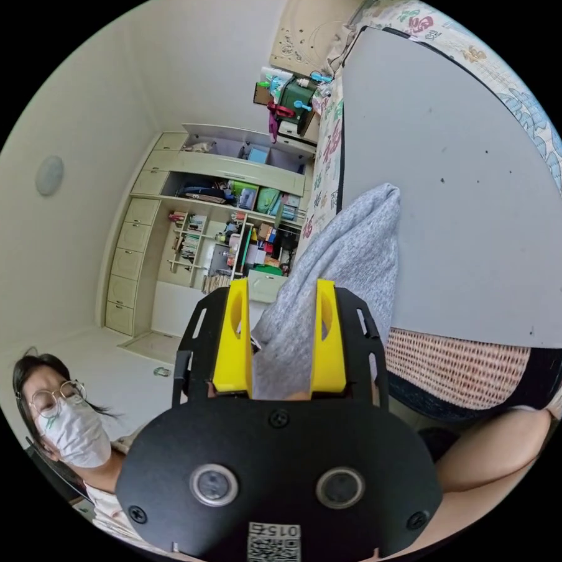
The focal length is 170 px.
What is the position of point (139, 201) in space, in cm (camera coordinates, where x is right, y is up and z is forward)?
(-310.3, 176.7, 285.3)

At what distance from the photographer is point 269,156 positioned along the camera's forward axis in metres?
3.57

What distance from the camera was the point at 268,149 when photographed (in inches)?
137.24

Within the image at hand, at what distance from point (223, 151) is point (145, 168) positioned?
1888mm

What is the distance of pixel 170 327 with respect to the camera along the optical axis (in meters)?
3.60

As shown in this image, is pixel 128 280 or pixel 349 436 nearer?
pixel 349 436

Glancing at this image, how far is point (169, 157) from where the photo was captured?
2876 mm

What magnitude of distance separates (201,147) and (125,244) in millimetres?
2730

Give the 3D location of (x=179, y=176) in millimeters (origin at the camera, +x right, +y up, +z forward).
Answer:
(-2299, 2394, 3189)

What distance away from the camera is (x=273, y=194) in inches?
134.00

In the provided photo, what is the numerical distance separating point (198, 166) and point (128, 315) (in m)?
3.48

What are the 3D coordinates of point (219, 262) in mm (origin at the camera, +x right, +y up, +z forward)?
(-1317, 411, 3565)

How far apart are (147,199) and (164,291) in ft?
6.98

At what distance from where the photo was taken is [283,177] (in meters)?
3.40

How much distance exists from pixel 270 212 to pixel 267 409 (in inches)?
147.35

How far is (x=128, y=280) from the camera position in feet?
9.19

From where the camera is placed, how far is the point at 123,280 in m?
2.77

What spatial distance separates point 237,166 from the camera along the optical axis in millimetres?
3191

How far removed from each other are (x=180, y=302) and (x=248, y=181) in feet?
10.05

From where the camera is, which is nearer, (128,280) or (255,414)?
(255,414)
